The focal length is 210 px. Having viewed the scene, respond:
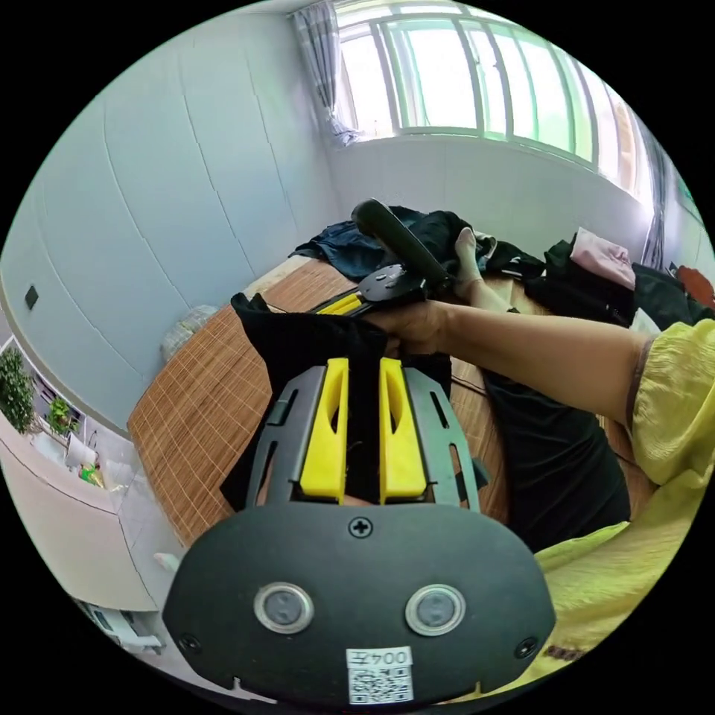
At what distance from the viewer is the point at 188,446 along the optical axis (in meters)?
0.514

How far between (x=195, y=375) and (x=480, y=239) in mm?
1438

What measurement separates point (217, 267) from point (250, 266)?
1.024 feet

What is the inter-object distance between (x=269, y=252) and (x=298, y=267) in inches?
36.29

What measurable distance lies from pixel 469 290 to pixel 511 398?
1.480 feet

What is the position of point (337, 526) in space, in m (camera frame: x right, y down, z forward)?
(-0.006, 0.043, 0.046)

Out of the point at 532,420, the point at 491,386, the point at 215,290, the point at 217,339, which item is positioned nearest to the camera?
the point at 532,420

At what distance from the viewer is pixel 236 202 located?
46.49 inches

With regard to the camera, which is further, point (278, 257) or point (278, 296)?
point (278, 257)

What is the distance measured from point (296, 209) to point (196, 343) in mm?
1710

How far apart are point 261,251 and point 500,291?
183.5 cm

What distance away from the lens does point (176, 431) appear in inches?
21.53

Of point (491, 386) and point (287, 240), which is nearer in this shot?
point (491, 386)

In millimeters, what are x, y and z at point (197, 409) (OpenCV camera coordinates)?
(-571, 159, 597)

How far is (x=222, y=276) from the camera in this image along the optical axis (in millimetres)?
1367

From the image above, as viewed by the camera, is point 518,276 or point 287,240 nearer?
point 518,276

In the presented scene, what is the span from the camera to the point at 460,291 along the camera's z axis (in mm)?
764

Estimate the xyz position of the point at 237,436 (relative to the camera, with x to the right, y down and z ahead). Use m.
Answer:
(-0.359, 0.212, 0.529)

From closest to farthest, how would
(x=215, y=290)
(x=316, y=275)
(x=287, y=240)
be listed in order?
1. (x=316, y=275)
2. (x=215, y=290)
3. (x=287, y=240)

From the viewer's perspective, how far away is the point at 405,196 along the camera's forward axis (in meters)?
1.690

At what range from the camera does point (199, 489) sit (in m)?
0.431

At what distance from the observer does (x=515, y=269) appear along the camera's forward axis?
2.625ft

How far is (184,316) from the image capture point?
1182mm
